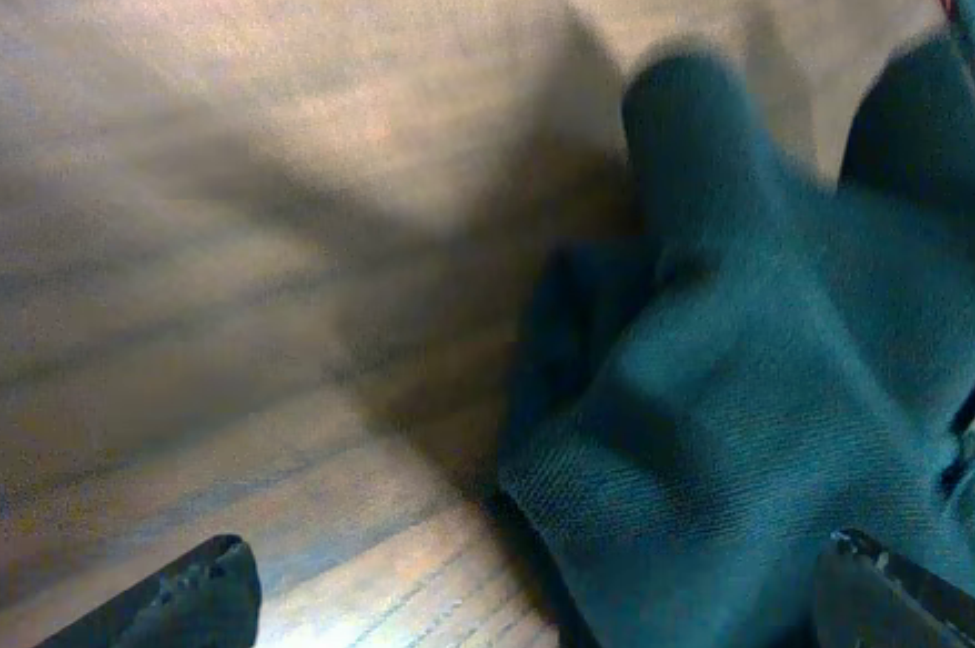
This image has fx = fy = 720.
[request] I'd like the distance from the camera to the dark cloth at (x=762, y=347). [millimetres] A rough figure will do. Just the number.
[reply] 135
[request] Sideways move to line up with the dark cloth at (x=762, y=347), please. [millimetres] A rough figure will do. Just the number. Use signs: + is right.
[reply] +42
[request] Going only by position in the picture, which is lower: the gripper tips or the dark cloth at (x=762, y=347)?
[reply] the gripper tips
